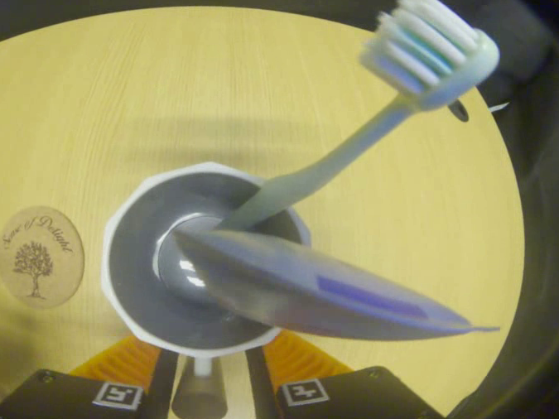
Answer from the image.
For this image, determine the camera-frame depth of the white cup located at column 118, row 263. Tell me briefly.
It's roughly 0.083 metres from the lens.
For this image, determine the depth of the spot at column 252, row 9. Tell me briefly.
It's roughly 0.265 metres from the lens.
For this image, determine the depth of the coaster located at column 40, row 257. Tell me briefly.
It's roughly 0.140 metres from the lens.
